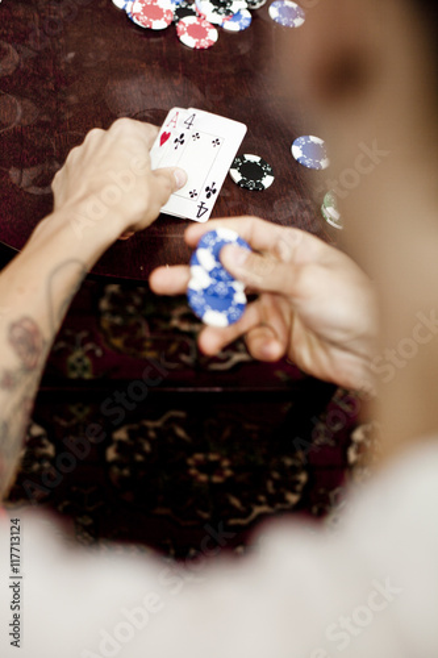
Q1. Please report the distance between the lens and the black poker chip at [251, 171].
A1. It's about 25.1 inches away.

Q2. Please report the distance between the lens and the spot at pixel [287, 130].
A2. It's about 26.5 inches away.

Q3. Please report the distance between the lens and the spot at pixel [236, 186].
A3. It's about 25.1 inches away.

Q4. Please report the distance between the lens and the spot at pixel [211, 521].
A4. It's about 29.9 inches away.

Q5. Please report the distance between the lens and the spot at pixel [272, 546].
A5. It's about 29.4 inches away.

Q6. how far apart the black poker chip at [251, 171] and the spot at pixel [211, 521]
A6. Somewhere around 14.1 inches.

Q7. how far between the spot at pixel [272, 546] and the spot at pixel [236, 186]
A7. approx 14.4 inches

